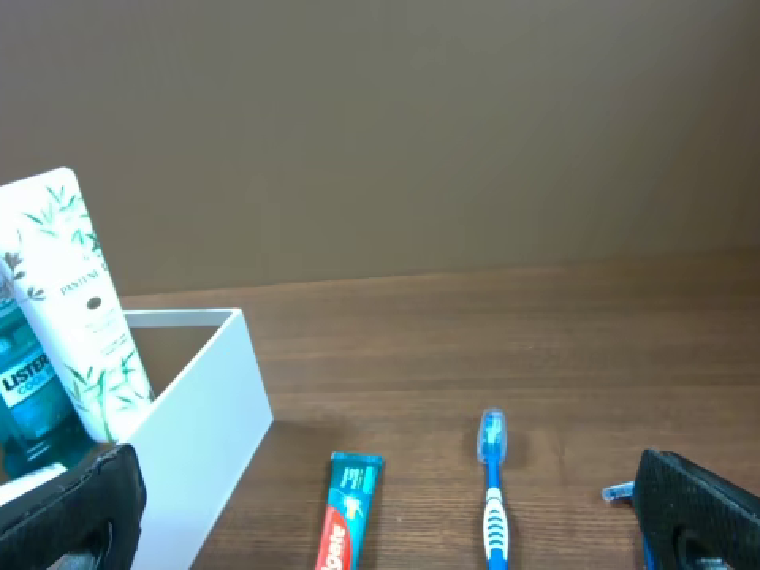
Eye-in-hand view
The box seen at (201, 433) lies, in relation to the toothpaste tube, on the left side of it in the image.
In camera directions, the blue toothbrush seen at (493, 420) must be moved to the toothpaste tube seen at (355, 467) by 0.092 meters to the left, 0.029 meters down and 0.008 meters back.
